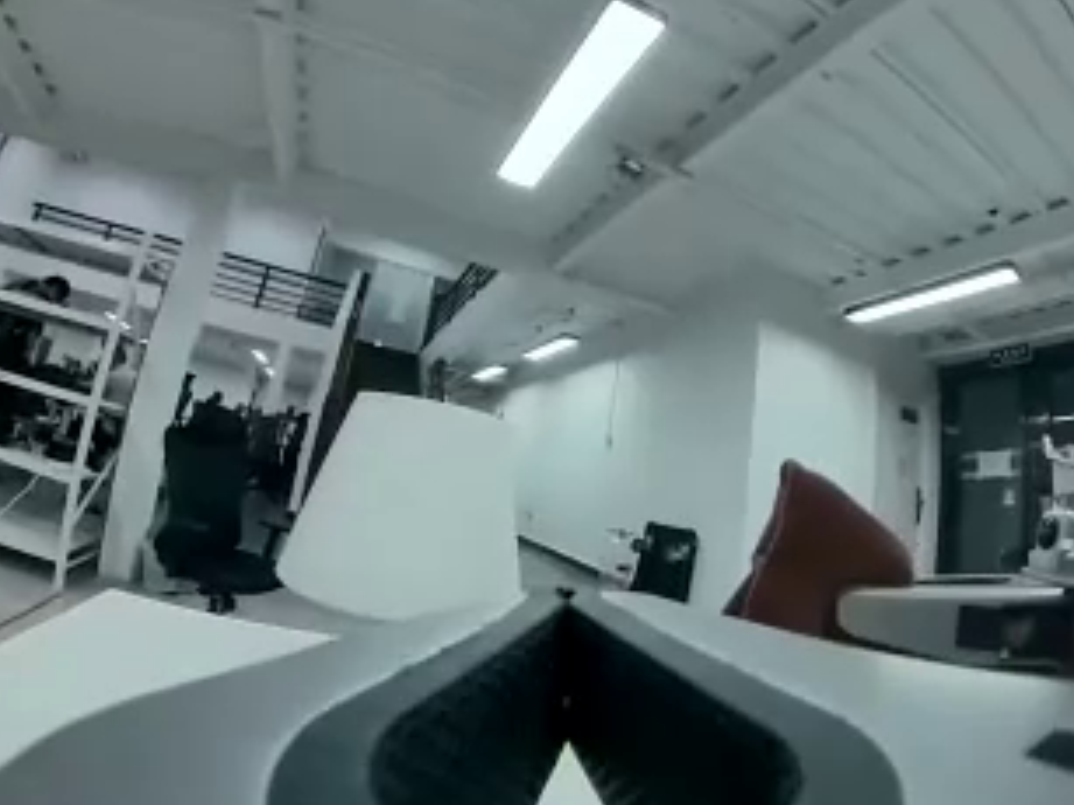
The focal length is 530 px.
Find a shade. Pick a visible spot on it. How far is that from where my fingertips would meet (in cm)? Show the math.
Where the fingertips would meet: at (592, 582), depth ≈ 11.0 cm
Shade: at (418, 512), depth ≈ 40.6 cm
Ahead = object depth − fingertip depth = 40.6 − 11.0 = 29.6 cm
Right of the fingertips ≈ -11.9 cm
Down from the fingertips ≈ 8.6 cm
Straight-line distance = √(ahead² + right² + down²) = √(29.6² + (-11.9)² + 8.6²) = 33.0 cm
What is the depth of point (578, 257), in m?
3.704
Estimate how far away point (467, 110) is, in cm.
268.2
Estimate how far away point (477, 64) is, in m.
2.344
